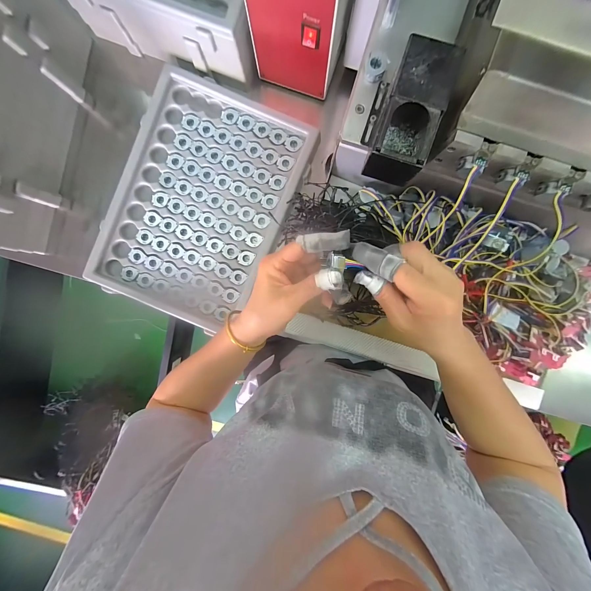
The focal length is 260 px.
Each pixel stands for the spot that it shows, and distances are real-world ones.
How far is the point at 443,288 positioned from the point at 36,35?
65.4 cm

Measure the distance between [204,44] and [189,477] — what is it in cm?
54.7

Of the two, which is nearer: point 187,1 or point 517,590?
point 517,590

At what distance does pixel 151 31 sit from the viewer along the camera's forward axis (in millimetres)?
412

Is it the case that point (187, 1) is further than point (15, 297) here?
No

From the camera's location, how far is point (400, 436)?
0.227 metres

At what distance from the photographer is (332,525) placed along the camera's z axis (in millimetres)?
175

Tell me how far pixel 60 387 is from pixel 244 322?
841 mm

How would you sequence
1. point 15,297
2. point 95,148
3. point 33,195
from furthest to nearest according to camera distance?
point 15,297 > point 95,148 > point 33,195

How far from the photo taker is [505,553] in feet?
0.590

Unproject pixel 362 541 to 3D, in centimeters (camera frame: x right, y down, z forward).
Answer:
(4.3, 16.1, 16.8)

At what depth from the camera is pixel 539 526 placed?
214 millimetres

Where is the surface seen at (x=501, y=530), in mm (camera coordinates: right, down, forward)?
(154, 175, 192)

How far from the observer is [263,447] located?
0.213 m

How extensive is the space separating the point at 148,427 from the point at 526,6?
0.525 m

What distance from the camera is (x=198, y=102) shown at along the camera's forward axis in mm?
453

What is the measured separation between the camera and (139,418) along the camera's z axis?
0.284 meters

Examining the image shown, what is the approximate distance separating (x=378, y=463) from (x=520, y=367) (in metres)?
0.310

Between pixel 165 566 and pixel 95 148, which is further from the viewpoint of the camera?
pixel 95 148

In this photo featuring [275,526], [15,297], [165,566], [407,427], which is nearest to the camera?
[165,566]

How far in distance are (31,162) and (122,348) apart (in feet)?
1.910

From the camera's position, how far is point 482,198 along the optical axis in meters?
0.366

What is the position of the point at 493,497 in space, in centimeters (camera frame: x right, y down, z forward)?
(18.7, 19.1, 24.3)
